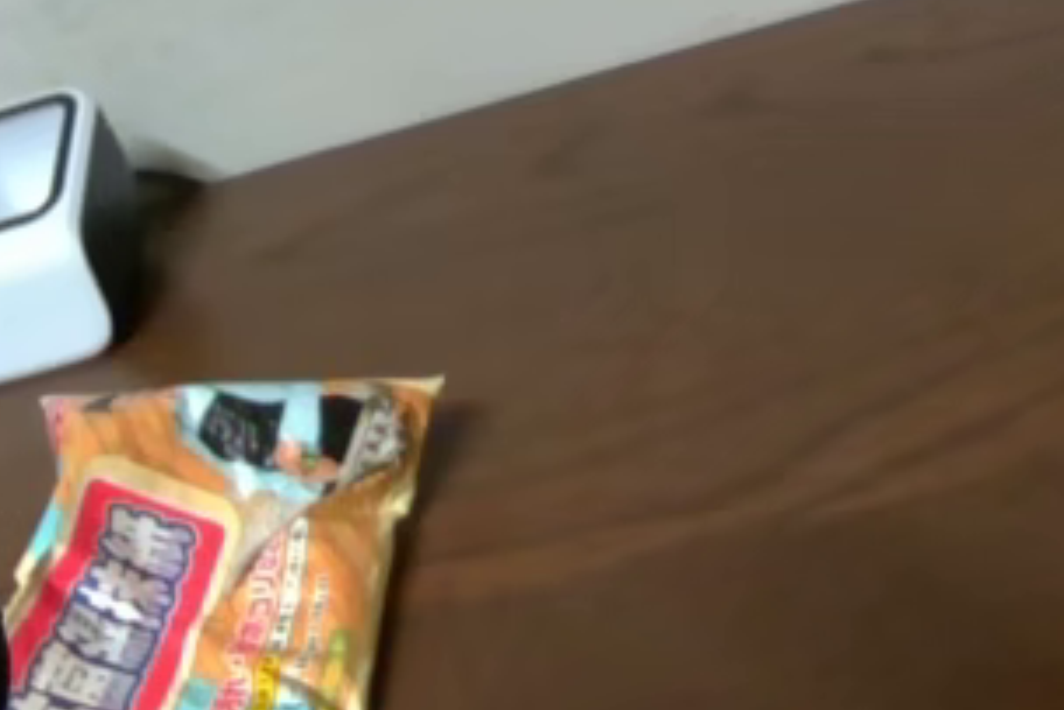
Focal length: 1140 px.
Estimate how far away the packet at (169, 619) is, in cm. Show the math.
Actual size: about 9.1 cm
Edges: (14, 593), (373, 654)
Size in the image = sqrt((373 - 14)^2 + (654 - 593)^2) = 364 px
Distance = focal length * actual size / size in the image = 1140 * 9.1 / 364 = 28.5 cm
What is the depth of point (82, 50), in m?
0.581
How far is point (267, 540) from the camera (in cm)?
31.7
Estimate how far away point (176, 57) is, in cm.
58.6
